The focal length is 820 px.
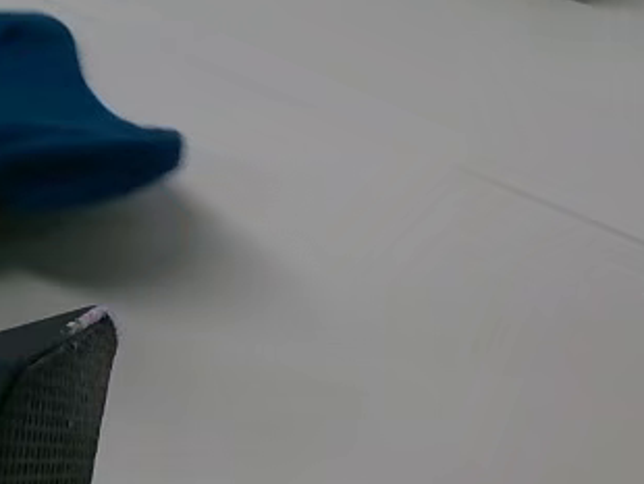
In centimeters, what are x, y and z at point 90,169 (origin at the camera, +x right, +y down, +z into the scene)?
(-5.6, -1.8, 19.9)

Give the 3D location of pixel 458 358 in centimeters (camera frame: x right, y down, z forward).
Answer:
(3.4, 2.9, 20.2)

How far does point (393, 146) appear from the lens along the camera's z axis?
0.278 meters

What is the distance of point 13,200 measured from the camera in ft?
0.657

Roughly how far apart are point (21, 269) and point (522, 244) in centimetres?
14.2

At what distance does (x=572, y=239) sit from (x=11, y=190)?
0.526ft

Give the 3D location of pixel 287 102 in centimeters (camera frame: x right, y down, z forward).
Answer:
(-1.2, -5.0, 29.2)

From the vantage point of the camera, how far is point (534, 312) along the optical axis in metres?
0.220

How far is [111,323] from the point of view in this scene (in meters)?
0.102

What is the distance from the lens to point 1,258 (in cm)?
21.3

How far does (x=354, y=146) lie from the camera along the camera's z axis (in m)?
0.275

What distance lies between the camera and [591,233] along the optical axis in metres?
0.251

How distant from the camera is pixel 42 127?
0.195 meters

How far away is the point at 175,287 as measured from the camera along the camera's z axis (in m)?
0.213
